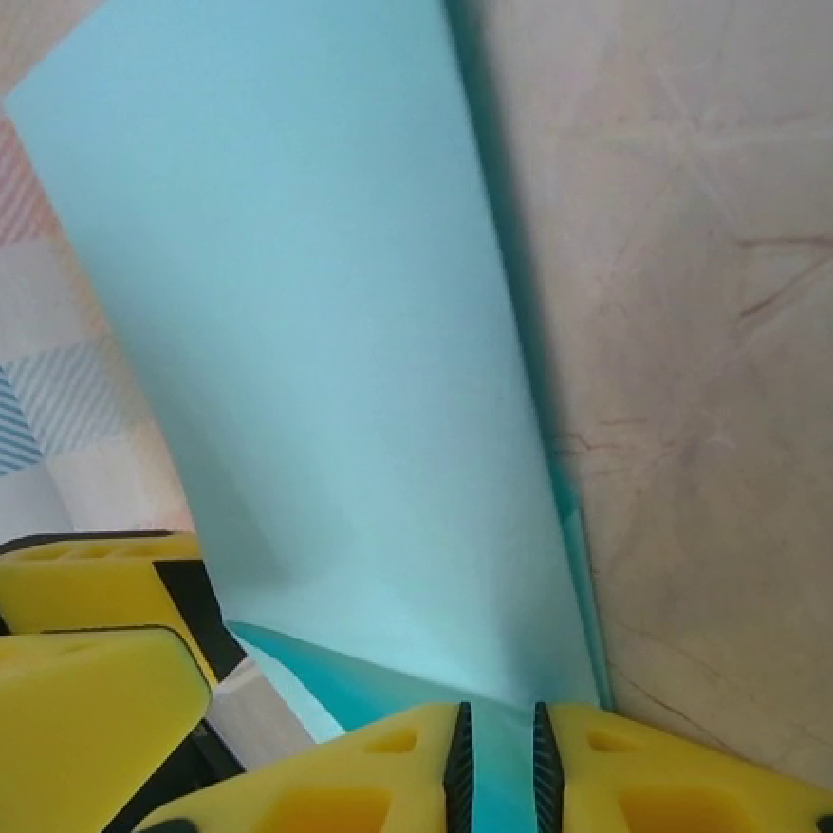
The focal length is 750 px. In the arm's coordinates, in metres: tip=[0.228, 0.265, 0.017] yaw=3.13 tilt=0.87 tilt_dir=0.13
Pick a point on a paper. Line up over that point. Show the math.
Paper: at (259, 169)
Going straight down, the gripper lands at: (527, 722)
Gap right in the picture ≈ -0.041 m
Gap up in the picture ≈ 0.063 m
Picture right, in the arm's axes = (cos(yaw), sin(yaw)) = (cos(3.13), sin(3.13)) = (-1.000, 0.012)
Picture up, in the arm's axes = (-sin(yaw), cos(yaw)) = (-0.012, -1.000)
Move = gap right · picture right + gap up · picture up = -0.041 · (-1.000, 0.012) + 0.063 · (-0.012, -1.000) = (0.040, -0.063) m
Target = tip + move = (0.228, 0.265) + (0.040, -0.063) = (0.268, 0.202) m
Distance to move = √(0.040² + (-0.063)²) = 0.075 m
Lined up before the move (within 0.02 m)? 0.075 ≥ 0.02, so no
